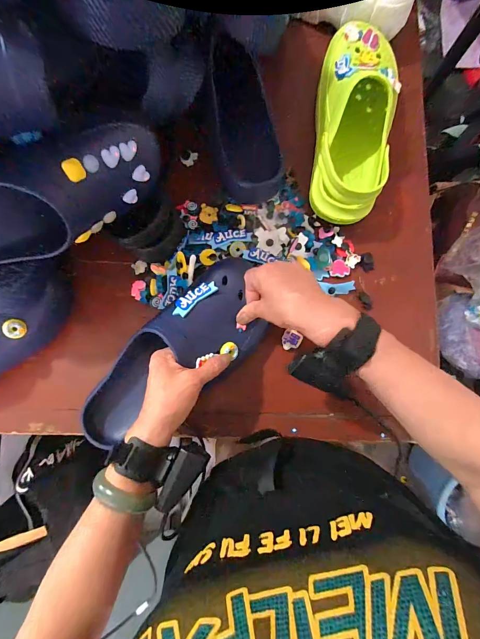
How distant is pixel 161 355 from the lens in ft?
1.09

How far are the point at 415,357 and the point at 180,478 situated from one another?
0.861ft

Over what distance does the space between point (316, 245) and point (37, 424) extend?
0.46m

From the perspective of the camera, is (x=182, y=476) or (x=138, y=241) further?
(x=138, y=241)

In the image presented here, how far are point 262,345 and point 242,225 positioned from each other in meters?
0.18

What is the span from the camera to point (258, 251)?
1.381 ft

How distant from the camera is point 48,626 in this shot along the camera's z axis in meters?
0.25

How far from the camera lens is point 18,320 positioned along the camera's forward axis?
0.38 meters

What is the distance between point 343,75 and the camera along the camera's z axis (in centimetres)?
39.0

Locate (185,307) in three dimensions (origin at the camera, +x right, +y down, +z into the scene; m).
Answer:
(-0.065, -0.014, 0.356)

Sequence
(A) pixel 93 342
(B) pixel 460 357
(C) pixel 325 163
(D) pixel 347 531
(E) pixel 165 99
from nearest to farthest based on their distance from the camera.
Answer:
1. (D) pixel 347 531
2. (E) pixel 165 99
3. (C) pixel 325 163
4. (A) pixel 93 342
5. (B) pixel 460 357

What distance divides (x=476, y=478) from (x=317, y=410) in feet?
0.61

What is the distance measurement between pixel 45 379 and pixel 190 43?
465 millimetres

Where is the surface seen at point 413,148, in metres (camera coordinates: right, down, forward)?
(0.269, -0.265, 0.463)

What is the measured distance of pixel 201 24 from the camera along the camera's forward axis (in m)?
0.35

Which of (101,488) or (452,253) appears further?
(452,253)

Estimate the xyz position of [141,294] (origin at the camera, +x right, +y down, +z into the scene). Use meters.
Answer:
(-0.139, -0.035, 0.426)

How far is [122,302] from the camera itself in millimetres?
447

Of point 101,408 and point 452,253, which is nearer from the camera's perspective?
point 101,408

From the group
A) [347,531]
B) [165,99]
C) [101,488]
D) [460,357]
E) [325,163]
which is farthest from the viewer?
[460,357]

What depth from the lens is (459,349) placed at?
74.3 centimetres

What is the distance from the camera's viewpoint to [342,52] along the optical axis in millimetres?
413

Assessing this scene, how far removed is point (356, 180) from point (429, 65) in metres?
1.38
